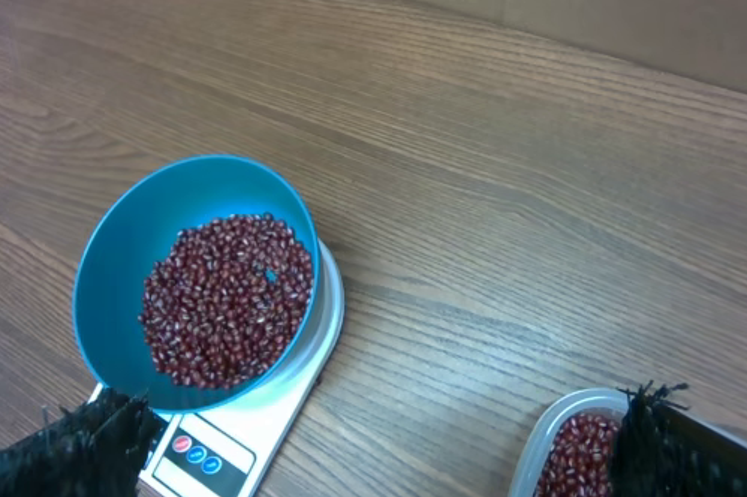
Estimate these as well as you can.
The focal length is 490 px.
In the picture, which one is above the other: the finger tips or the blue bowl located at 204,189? The blue bowl located at 204,189
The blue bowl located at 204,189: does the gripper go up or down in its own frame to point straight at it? Down
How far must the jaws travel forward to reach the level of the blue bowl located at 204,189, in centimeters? 26.6 cm
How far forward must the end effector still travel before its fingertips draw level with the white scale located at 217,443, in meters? 0.185 m
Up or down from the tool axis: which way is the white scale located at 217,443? Down
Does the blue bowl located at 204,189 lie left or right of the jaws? Left
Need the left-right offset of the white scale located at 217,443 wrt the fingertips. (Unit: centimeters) Left: 12.4 cm
